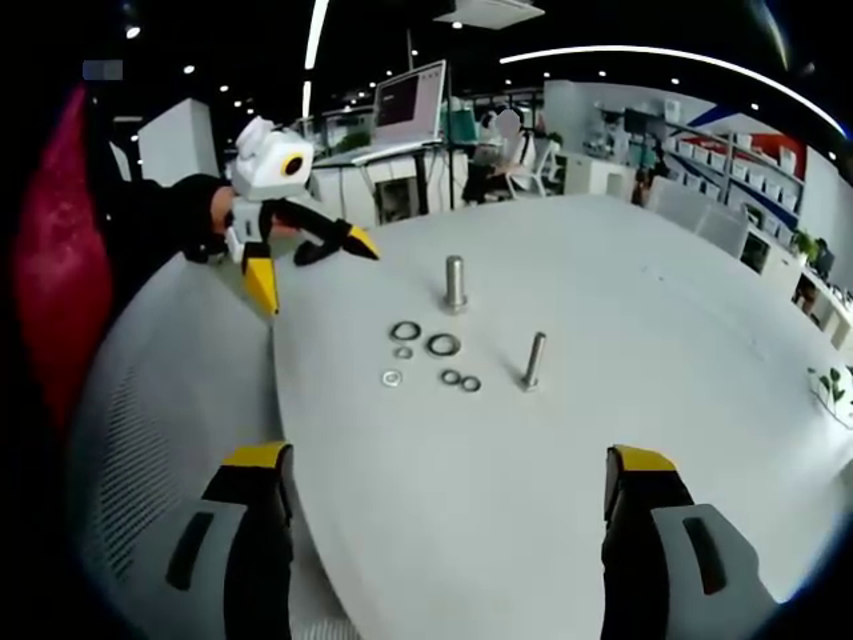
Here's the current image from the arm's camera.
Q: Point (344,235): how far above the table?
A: It's 4.0 inches up.
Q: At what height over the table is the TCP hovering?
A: The tips are 3.0 inches up.
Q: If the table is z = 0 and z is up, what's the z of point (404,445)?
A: Its height is 0.0 inches.
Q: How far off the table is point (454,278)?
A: Its height is 1.8 inches.
